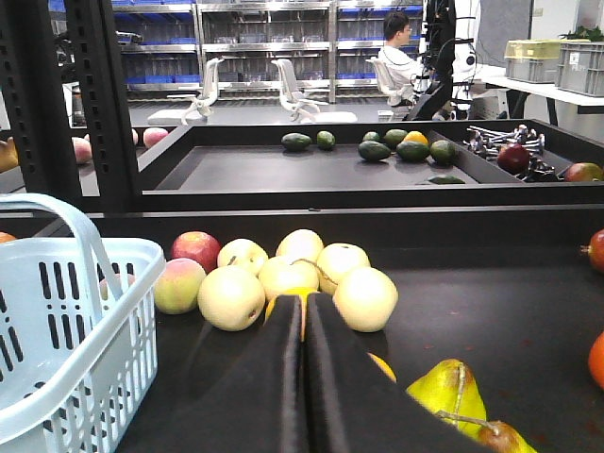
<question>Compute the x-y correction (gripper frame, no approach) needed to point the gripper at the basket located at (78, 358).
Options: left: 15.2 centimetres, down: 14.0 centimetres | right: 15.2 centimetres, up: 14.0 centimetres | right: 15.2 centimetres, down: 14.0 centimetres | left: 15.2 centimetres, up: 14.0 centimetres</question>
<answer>left: 15.2 centimetres, down: 14.0 centimetres</answer>
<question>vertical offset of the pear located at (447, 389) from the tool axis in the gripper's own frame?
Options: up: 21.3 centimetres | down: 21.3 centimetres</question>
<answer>down: 21.3 centimetres</answer>
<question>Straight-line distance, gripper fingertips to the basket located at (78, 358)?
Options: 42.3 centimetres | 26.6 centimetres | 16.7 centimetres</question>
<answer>26.6 centimetres</answer>
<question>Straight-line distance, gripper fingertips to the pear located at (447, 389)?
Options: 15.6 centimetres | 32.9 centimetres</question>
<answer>32.9 centimetres</answer>
